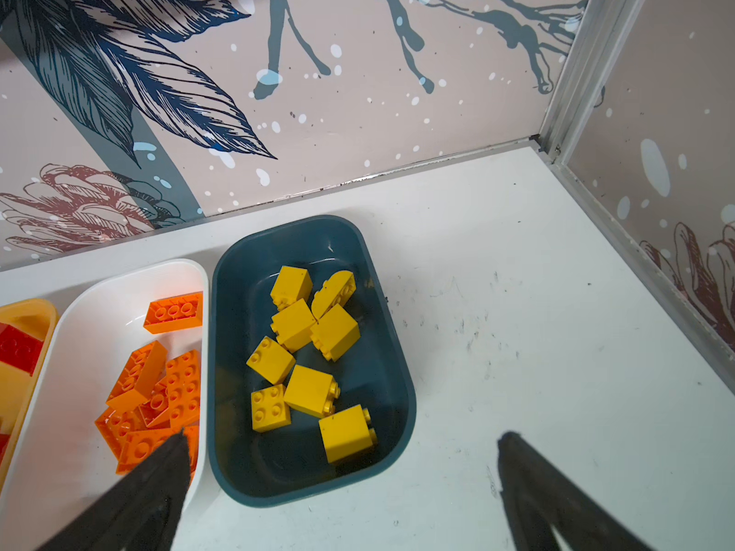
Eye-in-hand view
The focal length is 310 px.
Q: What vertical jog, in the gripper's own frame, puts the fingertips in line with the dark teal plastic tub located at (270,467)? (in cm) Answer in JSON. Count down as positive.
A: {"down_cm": 18.6}
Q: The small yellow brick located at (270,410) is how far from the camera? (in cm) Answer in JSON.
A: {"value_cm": 28.7}
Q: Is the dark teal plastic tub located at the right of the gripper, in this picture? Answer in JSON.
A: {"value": false}
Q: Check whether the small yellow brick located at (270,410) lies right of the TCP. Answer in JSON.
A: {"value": false}
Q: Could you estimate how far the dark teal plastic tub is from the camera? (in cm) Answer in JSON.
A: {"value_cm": 27.9}
